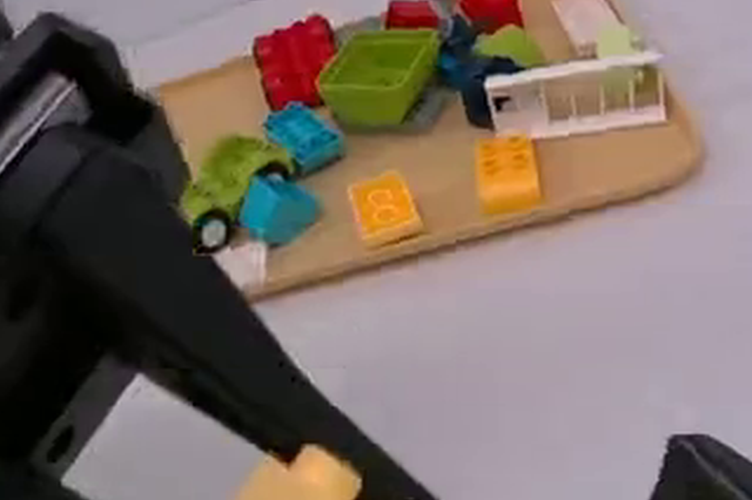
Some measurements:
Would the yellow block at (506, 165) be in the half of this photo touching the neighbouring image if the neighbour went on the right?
yes
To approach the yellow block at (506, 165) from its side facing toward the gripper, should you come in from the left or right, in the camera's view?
left
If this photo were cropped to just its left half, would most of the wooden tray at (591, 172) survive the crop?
no
